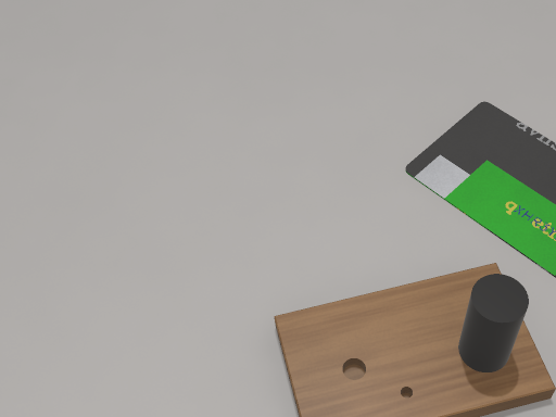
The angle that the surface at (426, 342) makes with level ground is 0 degrees.
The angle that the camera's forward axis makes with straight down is 36 degrees.
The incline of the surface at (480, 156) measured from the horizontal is 0 degrees.
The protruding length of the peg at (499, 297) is 0.04 m.
